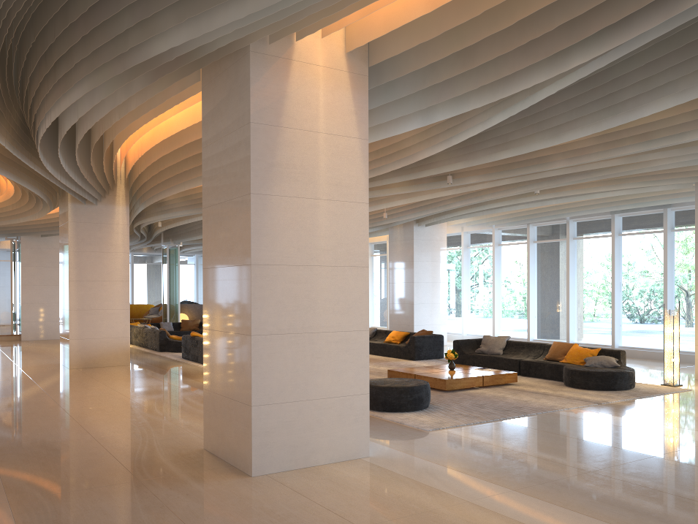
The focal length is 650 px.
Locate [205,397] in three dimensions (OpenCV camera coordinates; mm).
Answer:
(-1491, 1401, 6682)

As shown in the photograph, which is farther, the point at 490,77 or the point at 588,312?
the point at 588,312

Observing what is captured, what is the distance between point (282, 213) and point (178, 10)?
73.4 inches

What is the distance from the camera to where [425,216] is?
705 inches

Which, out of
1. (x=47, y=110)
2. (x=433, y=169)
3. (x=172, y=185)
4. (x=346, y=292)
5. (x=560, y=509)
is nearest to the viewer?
(x=560, y=509)

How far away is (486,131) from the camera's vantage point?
900 centimetres

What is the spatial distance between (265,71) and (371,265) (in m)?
19.6

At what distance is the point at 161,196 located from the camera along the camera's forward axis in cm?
1320

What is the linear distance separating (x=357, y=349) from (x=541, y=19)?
3.31 metres

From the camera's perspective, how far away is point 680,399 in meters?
9.49

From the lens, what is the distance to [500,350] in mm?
13234

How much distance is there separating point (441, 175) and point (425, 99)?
4646 millimetres

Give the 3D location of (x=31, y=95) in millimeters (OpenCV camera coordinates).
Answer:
(-3454, -1810, 7244)

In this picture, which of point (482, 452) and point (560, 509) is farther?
point (482, 452)

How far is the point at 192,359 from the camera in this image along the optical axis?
15.0m

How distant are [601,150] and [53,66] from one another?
6916 mm

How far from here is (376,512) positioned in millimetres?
4699

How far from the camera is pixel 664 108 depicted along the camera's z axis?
22.0 ft

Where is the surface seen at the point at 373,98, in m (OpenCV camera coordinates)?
(0.28, -1.81, 7.28)

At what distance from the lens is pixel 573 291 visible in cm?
1708

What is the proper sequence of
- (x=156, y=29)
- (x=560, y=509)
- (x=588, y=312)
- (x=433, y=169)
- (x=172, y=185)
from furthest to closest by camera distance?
1. (x=588, y=312)
2. (x=172, y=185)
3. (x=433, y=169)
4. (x=156, y=29)
5. (x=560, y=509)

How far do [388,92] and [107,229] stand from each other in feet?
30.5

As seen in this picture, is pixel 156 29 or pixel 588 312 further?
pixel 588 312
